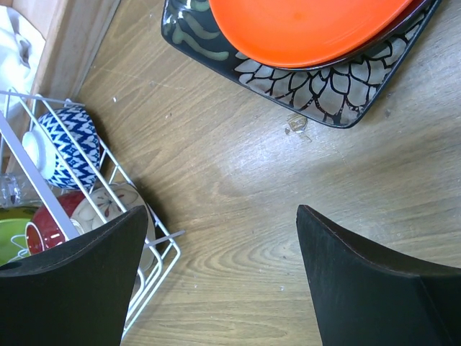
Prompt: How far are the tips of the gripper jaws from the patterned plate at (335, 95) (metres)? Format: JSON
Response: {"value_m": 0.103}

